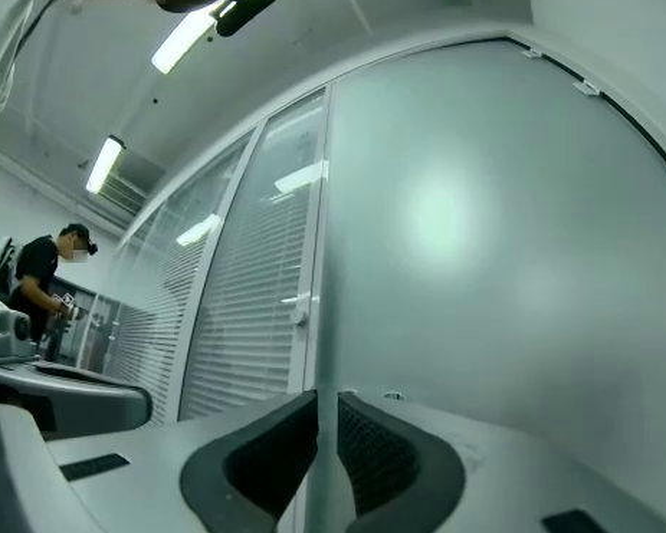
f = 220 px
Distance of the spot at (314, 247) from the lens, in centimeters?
44.9 centimeters

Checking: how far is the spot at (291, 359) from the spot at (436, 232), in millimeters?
333 millimeters

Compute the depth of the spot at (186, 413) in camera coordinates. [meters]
0.426 meters

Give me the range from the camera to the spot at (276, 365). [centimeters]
37.0 centimeters

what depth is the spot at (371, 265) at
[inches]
14.9 inches

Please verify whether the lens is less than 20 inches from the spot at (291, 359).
yes

